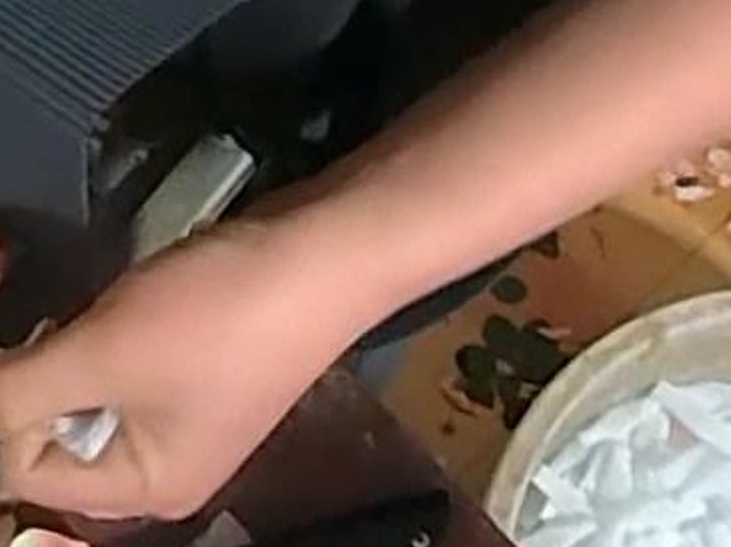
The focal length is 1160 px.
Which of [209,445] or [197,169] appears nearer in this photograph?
[209,445]

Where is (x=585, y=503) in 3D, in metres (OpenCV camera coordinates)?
(0.191, 0.203, 1.080)

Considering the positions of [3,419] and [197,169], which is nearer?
[3,419]

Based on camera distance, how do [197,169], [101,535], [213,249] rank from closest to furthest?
[213,249] → [101,535] → [197,169]

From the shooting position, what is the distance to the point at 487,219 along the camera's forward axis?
318 millimetres

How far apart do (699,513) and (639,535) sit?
2.47 inches

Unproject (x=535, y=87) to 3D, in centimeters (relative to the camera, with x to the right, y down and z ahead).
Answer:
(4.5, -5.0, 32.1)

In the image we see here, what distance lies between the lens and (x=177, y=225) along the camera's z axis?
0.454 m

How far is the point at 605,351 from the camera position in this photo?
0.988 m

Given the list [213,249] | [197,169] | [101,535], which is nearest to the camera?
[213,249]

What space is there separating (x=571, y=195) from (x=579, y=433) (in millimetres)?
827

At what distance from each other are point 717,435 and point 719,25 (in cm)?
84.8

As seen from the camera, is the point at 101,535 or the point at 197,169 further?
the point at 197,169

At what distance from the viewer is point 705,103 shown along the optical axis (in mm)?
323

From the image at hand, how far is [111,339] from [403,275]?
8.0cm

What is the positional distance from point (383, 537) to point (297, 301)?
151mm

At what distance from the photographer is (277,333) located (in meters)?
0.304

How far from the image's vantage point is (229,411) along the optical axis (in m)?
0.307

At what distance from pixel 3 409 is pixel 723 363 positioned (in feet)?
2.952

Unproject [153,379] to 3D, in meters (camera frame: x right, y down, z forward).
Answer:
(-0.054, 0.027, 0.294)

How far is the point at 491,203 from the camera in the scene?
12.49 inches

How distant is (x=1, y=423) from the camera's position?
297 millimetres

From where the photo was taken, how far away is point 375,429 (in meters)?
0.452
